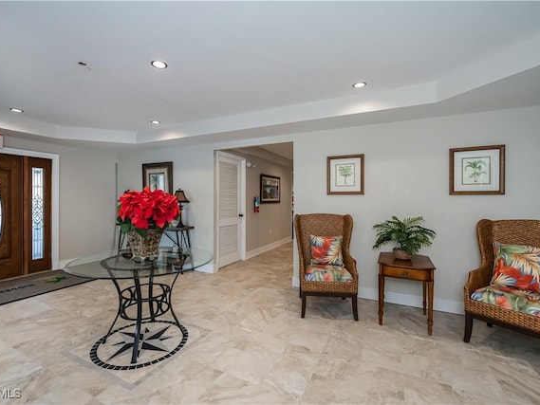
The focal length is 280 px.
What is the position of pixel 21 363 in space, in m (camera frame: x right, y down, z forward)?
(-1.91, 1.24, 2.04)

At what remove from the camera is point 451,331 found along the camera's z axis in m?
2.70

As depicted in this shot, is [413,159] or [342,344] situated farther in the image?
[413,159]

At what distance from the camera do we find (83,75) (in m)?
2.45

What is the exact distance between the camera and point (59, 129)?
412 centimetres

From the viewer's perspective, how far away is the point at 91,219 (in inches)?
205

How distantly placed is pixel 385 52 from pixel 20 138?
513 cm

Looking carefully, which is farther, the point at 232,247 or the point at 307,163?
the point at 232,247

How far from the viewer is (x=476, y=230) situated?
111 inches

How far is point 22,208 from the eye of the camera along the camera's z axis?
4261mm

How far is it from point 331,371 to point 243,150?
3.87 metres

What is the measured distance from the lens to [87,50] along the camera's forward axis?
80.3 inches

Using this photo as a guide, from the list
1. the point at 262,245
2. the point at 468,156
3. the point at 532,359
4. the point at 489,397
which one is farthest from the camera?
the point at 262,245

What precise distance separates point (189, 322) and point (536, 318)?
2886mm

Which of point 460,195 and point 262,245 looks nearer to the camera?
point 460,195

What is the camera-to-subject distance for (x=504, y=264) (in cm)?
256

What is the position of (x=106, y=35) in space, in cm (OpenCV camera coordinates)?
(-113, -115, 186)

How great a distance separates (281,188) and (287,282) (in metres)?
3.49

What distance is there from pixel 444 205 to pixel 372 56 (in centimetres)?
192

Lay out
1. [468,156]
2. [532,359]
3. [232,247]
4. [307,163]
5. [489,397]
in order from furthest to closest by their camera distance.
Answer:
[232,247], [307,163], [468,156], [532,359], [489,397]

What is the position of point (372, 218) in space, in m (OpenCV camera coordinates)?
(1.28, 0.20, 3.52)

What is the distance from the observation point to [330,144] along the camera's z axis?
12.3 ft

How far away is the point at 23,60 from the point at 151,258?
193 centimetres
